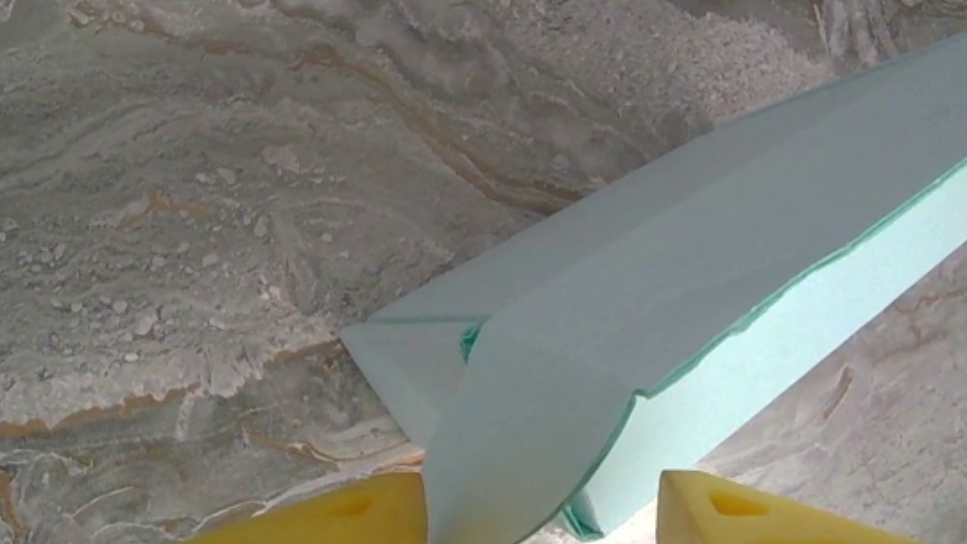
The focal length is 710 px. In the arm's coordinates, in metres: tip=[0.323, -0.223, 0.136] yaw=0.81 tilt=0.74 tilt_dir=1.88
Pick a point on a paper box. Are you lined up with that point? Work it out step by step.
Paper box: at (579, 364)
Going straight down, the gripper lands at: (539, 513)
Offset right in the picture ≈ 0.002 m
Offset up in the picture ≈ 0.020 m
Picture right, in the arm's axes = (cos(yaw), sin(yaw)) = (cos(0.81), sin(0.81)) = (0.689, 0.724)
Picture up, in the arm's axes = (-sin(yaw), cos(yaw)) = (-0.724, 0.689)
Move = offset right * picture right + offset up * picture up = 0.002 * (0.689, 0.724) + 0.020 * (-0.724, 0.689) = (-0.013, 0.015) m
Target = tip + move = (0.323, -0.223) + (-0.013, 0.015) = (0.310, -0.208) m
Distance to move = sqrt((-0.013)^2 + 0.015^2) = 0.01985 m
Lined up (within 0.02 m)? 0.01985 < 0.02, so yes
